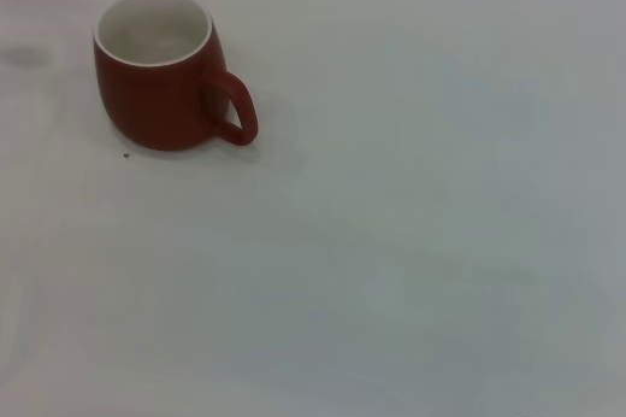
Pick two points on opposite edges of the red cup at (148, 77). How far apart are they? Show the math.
True span ≈ 9.3 cm
Opposite edges: (98, 88), (225, 62)
Span in pixels = √((225 − 98)² + (88 − 62)²) = 130 px
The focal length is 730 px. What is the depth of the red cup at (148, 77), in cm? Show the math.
Depth = focal length × true span / span in pixels = 730 × 9.3 / 130 = 52.2 cm
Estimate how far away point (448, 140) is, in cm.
61.5
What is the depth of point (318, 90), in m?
0.630
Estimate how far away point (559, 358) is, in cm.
52.1
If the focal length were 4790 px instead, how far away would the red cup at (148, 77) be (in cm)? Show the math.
Depth = focal length × true span / span in pixels = 4790 × 9.3 / 130 = 342.7 cm
